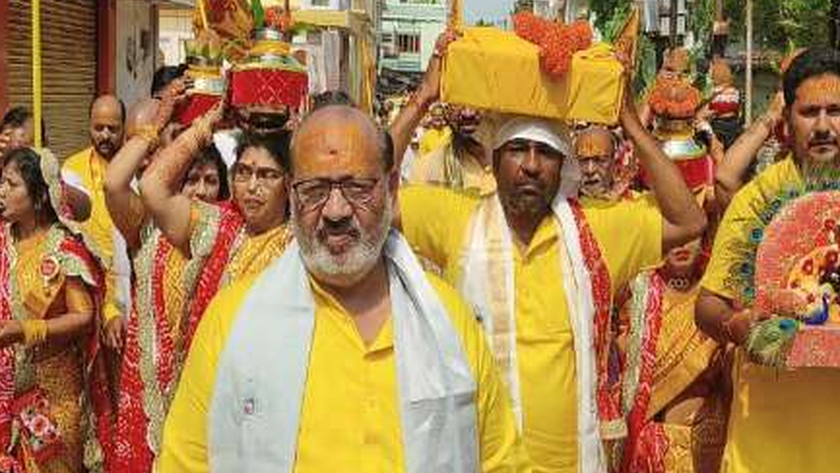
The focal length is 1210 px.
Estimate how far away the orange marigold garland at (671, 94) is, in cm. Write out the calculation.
Endpoints: (648, 97), (701, 97)
Actual span ≈ 25.3 cm
Span in the image = 701 - 648 = 53 px
Distance from the camera = focal length · actual span / span in the image = 1210 · 25.3 / 53 = 577.6 cm
